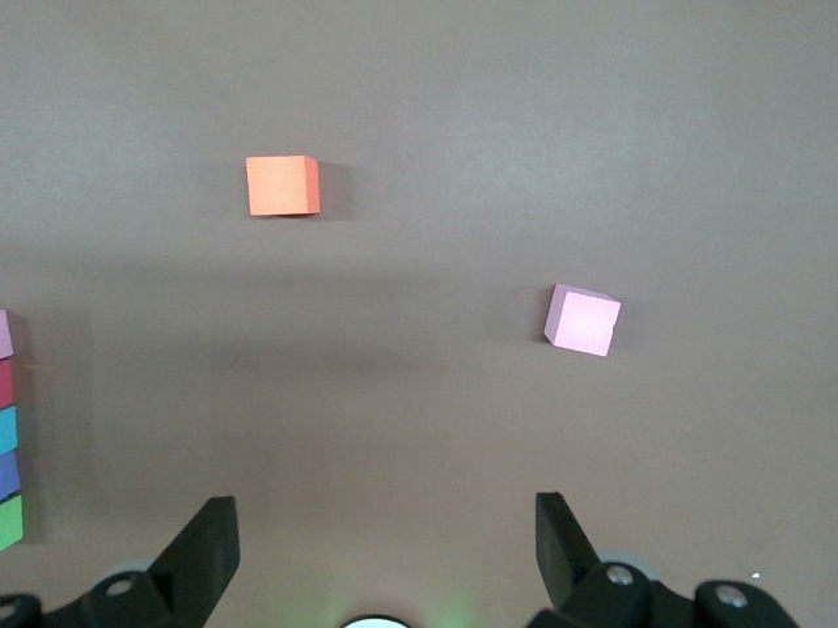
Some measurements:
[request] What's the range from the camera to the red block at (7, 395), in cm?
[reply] The estimated depth of the red block at (7, 395) from the camera is 65.0 cm.
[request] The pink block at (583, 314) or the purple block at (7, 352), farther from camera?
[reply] Of the pink block at (583, 314) and the purple block at (7, 352), the camera is farther from the purple block.
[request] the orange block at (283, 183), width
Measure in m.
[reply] Width-wise, the orange block at (283, 183) comes in at 0.071 m.
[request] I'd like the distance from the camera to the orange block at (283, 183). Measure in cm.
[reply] The camera is separated from the orange block at (283, 183) by 52.9 cm.
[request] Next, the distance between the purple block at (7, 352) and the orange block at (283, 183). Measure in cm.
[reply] Measured in 3D, the distance from the purple block at (7, 352) to the orange block at (283, 183) is 43.9 cm.
